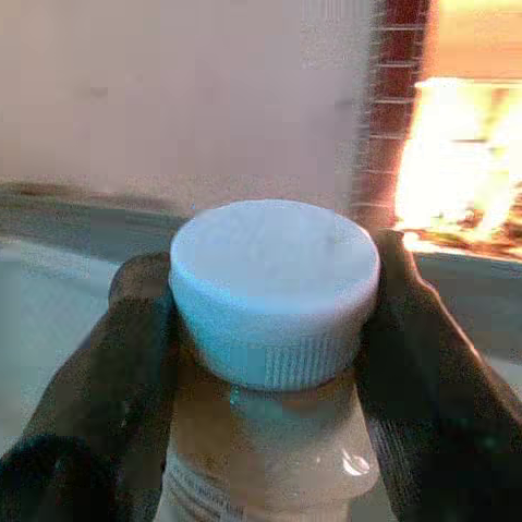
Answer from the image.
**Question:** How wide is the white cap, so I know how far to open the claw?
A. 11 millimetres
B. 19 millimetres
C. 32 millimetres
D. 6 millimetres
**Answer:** C

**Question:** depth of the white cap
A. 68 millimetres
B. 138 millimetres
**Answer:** A

